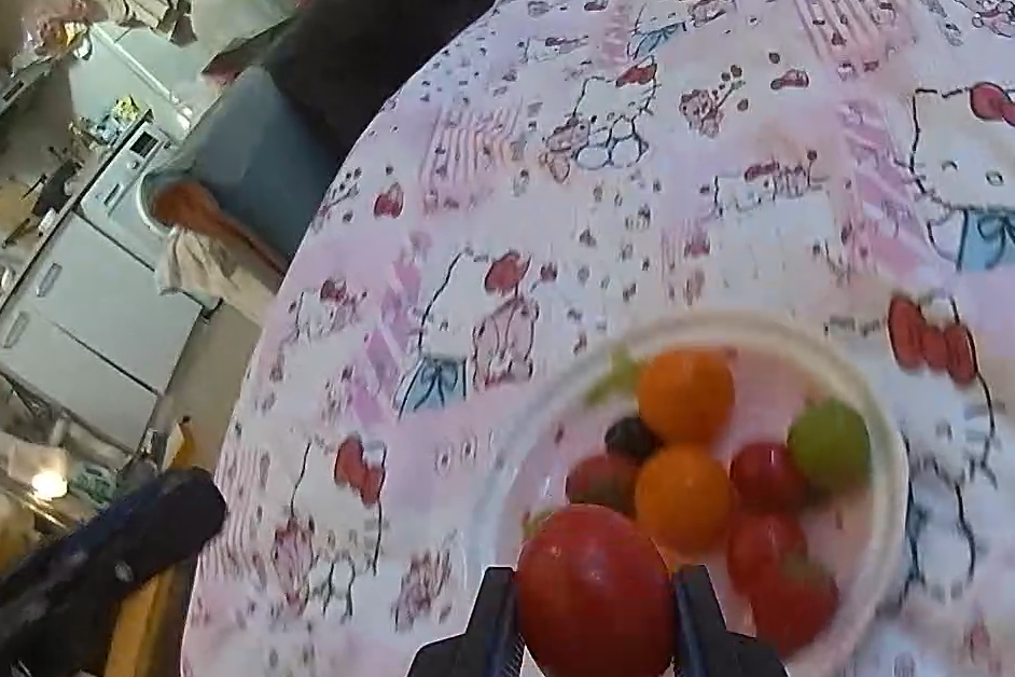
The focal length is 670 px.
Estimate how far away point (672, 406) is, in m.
0.28
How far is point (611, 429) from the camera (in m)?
0.31
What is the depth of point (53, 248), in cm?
186.3
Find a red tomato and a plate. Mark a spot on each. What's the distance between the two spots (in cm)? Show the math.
Red tomato: pixel (589, 579), depth ~ 11.3 cm
Plate: pixel (781, 365), depth ~ 28.4 cm
Offset in the image plane ~ 9.7 cm
Depth offset = 28.4 - 11.3 = 17.1 cm
Total distance = sqrt(offset in the image plane**2 + depth offset**2) = sqrt(9.7**2 + 17.1**2) = 19.7 cm
